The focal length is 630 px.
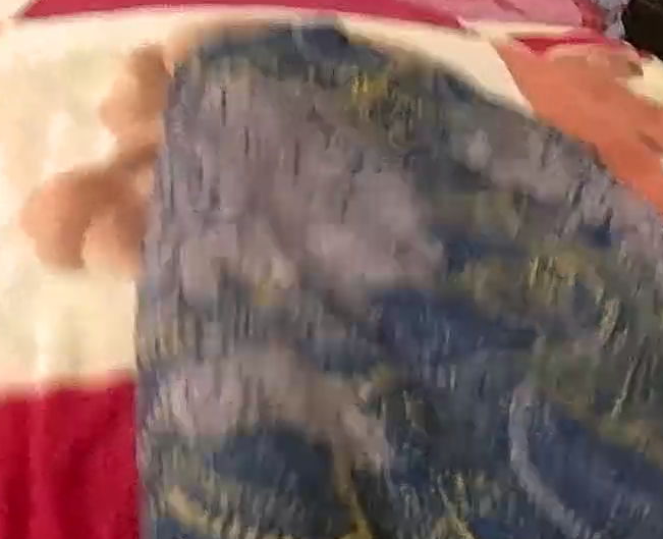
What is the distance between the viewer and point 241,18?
32.5 cm

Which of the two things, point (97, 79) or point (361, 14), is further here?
point (361, 14)

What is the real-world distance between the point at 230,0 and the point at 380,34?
0.098 metres

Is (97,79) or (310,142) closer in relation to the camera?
(310,142)

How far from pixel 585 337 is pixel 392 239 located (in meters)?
0.068

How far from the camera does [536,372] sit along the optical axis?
0.540 ft

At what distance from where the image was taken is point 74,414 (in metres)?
0.168

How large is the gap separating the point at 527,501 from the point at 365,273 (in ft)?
0.269

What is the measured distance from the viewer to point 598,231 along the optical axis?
0.228 metres

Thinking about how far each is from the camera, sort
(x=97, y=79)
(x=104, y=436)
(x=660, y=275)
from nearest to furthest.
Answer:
(x=104, y=436)
(x=660, y=275)
(x=97, y=79)

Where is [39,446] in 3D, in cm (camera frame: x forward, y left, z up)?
(15.7, 8.4, -4.4)

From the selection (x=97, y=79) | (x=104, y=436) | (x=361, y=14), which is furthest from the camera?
(x=361, y=14)

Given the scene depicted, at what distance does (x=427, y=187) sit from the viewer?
22.4 centimetres

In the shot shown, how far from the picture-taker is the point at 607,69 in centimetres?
53.3

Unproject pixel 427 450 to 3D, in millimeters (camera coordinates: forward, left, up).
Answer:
(141, -22, -42)

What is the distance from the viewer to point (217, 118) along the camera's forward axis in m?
0.233

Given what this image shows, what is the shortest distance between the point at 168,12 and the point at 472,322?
0.259 m

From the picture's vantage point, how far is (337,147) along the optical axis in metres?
0.231

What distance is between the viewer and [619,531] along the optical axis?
128 mm

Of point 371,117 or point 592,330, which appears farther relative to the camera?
point 371,117

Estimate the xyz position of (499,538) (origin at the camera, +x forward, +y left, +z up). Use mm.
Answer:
(124, -37, -59)

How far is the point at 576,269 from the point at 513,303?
3.8 cm

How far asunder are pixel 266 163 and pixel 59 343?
9.1 centimetres
